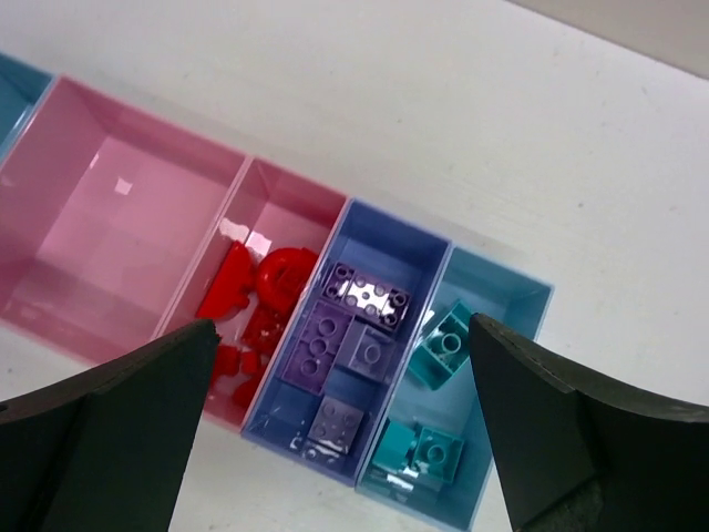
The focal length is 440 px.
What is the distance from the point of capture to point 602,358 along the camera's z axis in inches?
13.87

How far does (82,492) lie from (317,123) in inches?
13.64

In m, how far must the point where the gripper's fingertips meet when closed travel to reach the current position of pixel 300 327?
0.161

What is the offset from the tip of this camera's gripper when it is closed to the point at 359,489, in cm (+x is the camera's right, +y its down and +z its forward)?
(0.7, 11.0, 10.7)

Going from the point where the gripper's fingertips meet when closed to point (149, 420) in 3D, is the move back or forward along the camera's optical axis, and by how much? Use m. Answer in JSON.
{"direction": "back", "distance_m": 0.048}

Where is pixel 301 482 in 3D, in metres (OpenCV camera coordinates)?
(-0.041, 0.159, 0.324)

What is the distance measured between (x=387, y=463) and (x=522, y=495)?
211 millimetres

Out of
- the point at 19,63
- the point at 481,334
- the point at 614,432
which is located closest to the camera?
the point at 614,432

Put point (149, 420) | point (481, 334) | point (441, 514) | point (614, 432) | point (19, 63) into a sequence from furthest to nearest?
point (19, 63)
point (441, 514)
point (481, 334)
point (149, 420)
point (614, 432)

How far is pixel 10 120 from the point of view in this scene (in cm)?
36.0

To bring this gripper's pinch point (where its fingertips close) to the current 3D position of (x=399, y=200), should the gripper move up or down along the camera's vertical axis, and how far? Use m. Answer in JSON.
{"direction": "up", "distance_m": 0.078}

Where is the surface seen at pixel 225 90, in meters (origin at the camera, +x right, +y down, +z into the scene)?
(-0.115, -0.157, 0.382)

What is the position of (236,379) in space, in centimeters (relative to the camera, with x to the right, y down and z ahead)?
(-9.1, 8.4, 33.1)

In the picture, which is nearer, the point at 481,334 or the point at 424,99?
the point at 481,334

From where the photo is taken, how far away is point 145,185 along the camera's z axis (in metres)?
0.360

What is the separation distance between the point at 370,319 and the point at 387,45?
252 millimetres

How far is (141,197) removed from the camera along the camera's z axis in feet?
1.173

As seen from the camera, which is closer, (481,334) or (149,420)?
(149,420)

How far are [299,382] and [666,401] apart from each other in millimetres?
267

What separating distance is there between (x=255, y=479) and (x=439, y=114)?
1.098 feet

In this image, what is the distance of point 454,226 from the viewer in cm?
36.8

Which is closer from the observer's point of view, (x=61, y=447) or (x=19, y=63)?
(x=61, y=447)

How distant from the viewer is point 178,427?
0.117 metres

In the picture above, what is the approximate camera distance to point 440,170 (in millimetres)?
377

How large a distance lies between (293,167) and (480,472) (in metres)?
0.270

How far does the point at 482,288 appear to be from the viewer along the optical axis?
0.347 m

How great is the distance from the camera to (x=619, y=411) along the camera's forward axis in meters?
0.067
